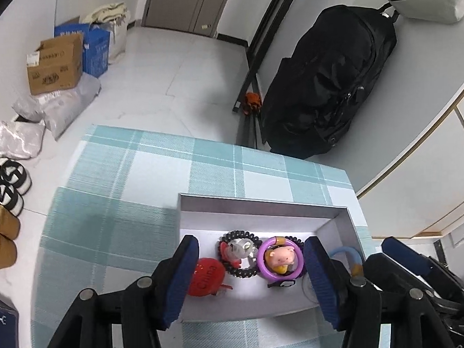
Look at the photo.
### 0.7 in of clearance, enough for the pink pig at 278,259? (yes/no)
No.

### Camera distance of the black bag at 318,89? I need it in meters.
~0.393 m.

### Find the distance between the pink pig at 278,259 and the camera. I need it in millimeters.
~195 mm.

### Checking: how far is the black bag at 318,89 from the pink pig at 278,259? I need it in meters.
~0.361 m.

